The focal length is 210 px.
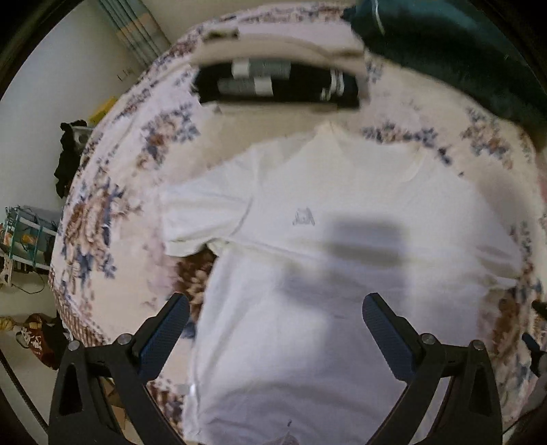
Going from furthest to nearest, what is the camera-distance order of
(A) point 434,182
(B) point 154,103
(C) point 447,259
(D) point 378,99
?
(B) point 154,103 > (D) point 378,99 > (A) point 434,182 > (C) point 447,259

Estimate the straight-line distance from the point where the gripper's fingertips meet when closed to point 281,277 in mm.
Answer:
157

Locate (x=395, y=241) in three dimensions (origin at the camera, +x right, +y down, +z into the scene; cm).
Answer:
(18.0, 1.3, 27.2)

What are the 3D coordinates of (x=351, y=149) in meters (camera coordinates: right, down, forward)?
(0.136, -0.145, 0.330)

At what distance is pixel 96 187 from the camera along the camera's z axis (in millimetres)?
448

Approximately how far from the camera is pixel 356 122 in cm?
34.3

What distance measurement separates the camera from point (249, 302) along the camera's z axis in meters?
0.281

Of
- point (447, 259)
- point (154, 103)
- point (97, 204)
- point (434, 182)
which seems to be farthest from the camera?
point (154, 103)

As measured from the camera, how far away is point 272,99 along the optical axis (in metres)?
0.355

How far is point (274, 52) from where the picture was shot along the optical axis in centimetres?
24.8

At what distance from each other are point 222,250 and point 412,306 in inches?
11.68

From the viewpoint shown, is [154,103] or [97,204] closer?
[97,204]

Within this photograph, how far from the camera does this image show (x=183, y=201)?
1.170 feet

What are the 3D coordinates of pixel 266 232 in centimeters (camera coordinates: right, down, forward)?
(-1.1, 0.0, 30.8)

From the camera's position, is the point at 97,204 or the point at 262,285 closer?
the point at 262,285

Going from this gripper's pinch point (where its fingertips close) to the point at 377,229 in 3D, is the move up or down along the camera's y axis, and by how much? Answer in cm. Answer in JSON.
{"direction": "up", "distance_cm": 3.9}

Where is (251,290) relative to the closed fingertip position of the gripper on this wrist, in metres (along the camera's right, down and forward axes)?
(-0.032, 0.047, 0.156)

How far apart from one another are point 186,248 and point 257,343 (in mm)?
188

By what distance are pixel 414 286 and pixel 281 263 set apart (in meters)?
0.201

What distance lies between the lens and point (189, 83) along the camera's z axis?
493 mm

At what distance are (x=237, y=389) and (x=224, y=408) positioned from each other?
0.049 m

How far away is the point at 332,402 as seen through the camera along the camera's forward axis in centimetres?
21.5

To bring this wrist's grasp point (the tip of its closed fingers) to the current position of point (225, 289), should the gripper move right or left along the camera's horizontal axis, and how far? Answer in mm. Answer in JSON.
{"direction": "left", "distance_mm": 71}

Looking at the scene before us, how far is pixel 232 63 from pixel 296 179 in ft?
0.789

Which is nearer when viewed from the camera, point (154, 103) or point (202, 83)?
point (202, 83)

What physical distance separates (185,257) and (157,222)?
0.102 m

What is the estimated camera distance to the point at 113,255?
35.9 cm
